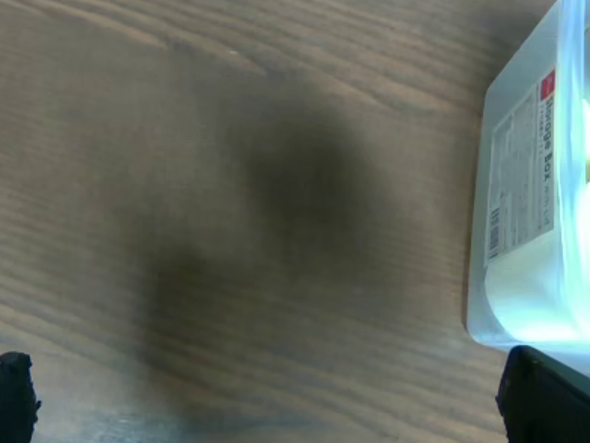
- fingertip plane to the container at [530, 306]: 93 mm
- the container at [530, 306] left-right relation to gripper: right
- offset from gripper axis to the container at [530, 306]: 114 mm right; 56 mm down
